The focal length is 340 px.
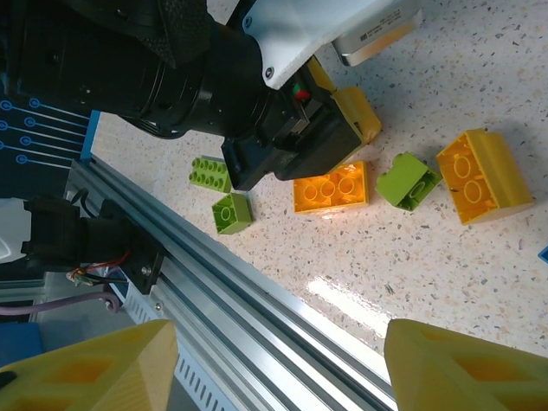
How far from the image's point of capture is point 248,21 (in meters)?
0.18

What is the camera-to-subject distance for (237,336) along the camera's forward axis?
0.33 meters

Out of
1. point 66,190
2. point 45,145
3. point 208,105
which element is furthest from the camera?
point 66,190

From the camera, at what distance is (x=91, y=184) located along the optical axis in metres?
0.62

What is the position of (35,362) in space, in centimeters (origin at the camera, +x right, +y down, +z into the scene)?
(-4.7, 3.1, 6.6)

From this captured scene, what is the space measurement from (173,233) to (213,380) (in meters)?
0.18

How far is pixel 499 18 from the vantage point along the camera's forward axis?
0.709ft

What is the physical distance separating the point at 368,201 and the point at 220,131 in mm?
118

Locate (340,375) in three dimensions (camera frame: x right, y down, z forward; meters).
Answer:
(0.052, 0.132, 0.260)

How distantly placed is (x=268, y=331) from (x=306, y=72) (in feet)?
0.74

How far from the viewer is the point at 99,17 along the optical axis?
10.6 centimetres

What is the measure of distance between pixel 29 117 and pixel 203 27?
667mm

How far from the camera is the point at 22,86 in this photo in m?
0.12

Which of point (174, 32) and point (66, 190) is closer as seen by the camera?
point (174, 32)

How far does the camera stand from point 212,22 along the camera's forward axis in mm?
156

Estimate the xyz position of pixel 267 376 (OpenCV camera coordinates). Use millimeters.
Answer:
(-6, 155, 304)

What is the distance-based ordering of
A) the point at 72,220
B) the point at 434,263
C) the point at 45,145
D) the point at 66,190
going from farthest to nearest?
the point at 66,190, the point at 45,145, the point at 72,220, the point at 434,263

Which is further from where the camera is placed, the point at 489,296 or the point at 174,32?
the point at 489,296

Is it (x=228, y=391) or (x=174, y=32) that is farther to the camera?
(x=228, y=391)

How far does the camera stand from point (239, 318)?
0.34m

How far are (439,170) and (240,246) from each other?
0.20m

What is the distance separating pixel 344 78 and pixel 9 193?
26.58 inches

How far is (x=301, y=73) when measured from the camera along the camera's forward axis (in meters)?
0.18
